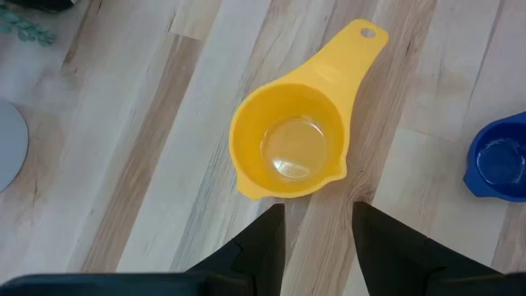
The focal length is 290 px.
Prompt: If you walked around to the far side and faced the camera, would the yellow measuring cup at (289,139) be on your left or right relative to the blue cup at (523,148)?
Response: Right.

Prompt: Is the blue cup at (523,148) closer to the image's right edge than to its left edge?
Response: Yes.

